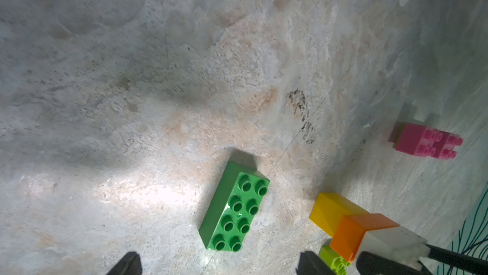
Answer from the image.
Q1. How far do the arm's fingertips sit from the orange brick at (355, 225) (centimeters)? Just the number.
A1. 13.6

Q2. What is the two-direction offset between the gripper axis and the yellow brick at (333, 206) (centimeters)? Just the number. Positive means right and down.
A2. 11.4, 5.4

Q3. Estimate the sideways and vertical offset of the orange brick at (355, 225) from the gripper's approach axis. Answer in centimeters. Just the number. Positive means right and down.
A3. 11.4, 4.4

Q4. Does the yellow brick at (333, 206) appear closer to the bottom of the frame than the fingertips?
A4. no

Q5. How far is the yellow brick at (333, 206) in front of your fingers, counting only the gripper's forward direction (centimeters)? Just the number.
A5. 9.1

